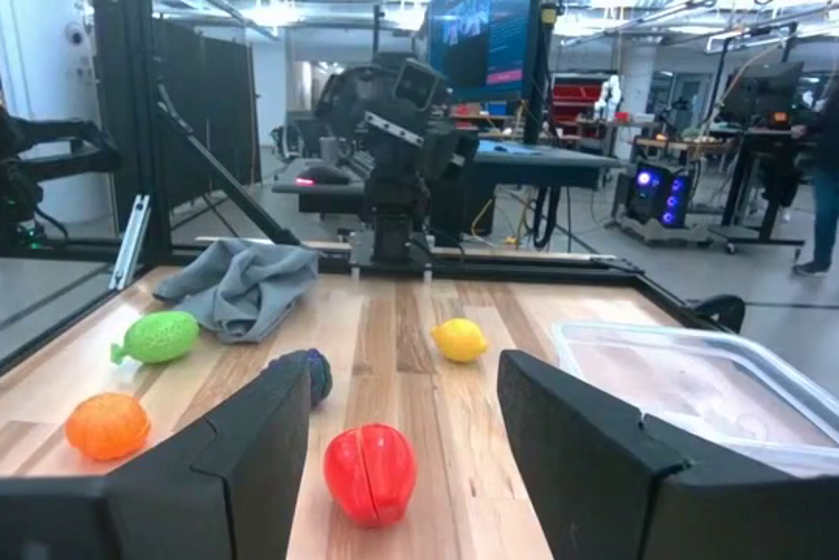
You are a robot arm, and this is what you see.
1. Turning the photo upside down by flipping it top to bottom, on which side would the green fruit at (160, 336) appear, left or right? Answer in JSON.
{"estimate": "left"}
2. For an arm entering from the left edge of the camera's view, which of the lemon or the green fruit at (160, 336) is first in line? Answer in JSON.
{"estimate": "the green fruit"}
